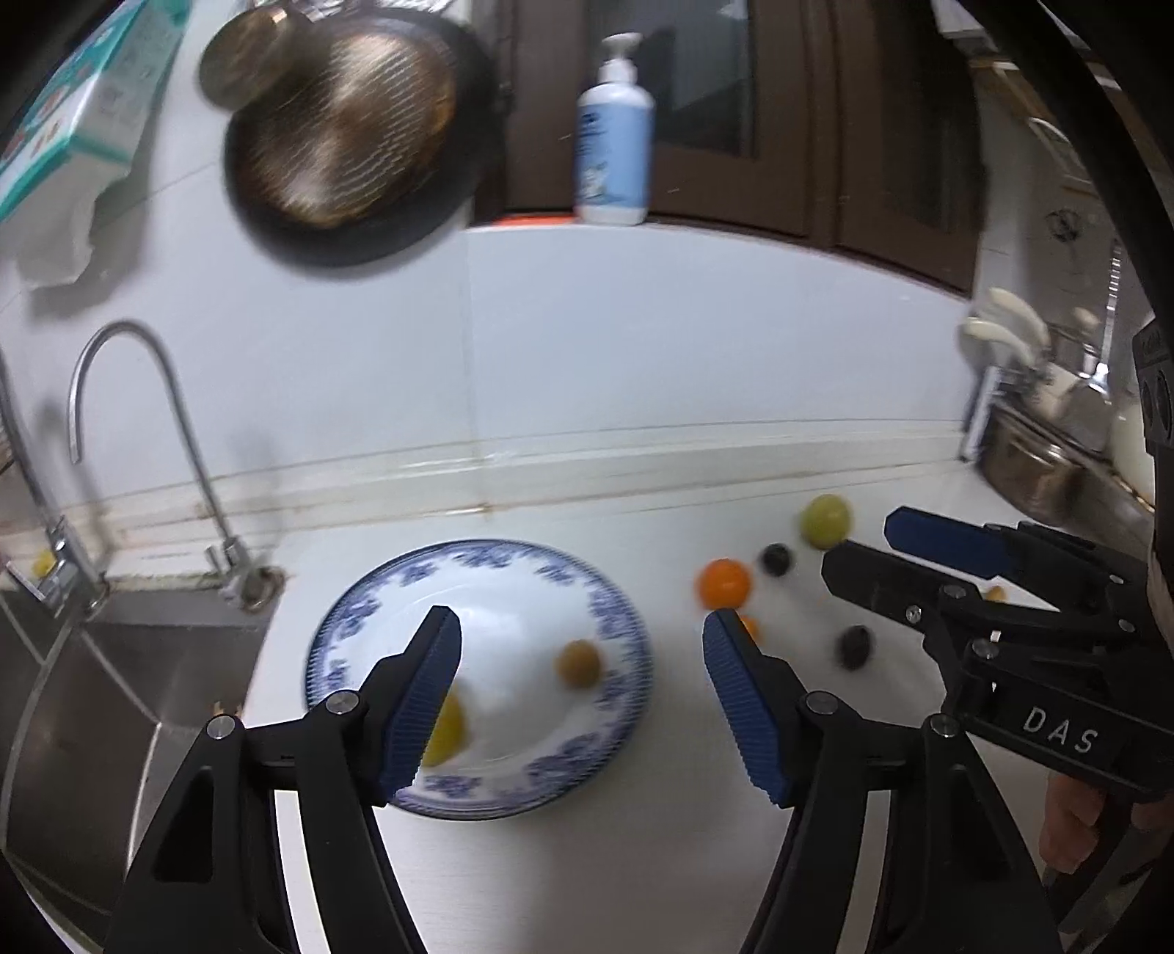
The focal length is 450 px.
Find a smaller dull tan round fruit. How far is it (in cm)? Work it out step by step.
Location: (580, 663)
Opposite edges: (555, 664), (604, 664)
Size in pixels = 604 − 555 = 49 px
Real size ≈ 3.1 cm
Distance from the camera = focal length × real size ÷ size in pixels = 450 × 3.1 ÷ 49 = 28.5 cm
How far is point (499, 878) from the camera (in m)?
0.17
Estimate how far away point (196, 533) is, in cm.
30.0
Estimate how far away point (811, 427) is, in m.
0.46
